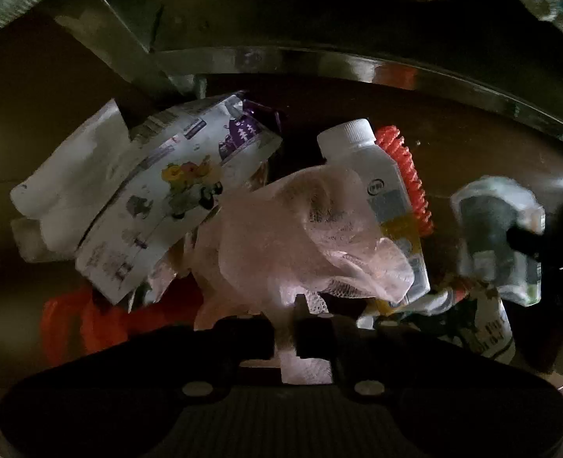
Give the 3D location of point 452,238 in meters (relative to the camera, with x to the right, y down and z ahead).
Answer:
(0.157, 0.008, 0.237)

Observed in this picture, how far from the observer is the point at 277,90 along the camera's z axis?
211mm

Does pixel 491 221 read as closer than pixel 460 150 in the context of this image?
Yes

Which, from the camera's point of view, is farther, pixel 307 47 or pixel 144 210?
pixel 144 210

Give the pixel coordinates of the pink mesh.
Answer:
[287, 230]

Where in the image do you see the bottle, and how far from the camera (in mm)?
[385, 190], 177 mm

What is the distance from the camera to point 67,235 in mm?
188

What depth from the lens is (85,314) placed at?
0.17 meters

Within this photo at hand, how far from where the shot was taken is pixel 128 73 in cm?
13.7

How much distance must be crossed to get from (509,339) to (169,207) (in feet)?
1.02

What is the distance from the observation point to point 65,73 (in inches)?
7.71

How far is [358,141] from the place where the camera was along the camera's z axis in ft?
0.58

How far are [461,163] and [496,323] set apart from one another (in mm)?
153

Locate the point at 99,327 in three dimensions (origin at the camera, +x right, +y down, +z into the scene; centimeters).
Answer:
(-12.1, 6.5, 16.0)

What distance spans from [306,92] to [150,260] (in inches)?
6.59

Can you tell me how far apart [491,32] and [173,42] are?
18.7 cm

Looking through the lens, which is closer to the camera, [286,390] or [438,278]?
[286,390]

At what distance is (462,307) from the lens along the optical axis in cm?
21.3

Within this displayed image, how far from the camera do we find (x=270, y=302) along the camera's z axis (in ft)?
0.37
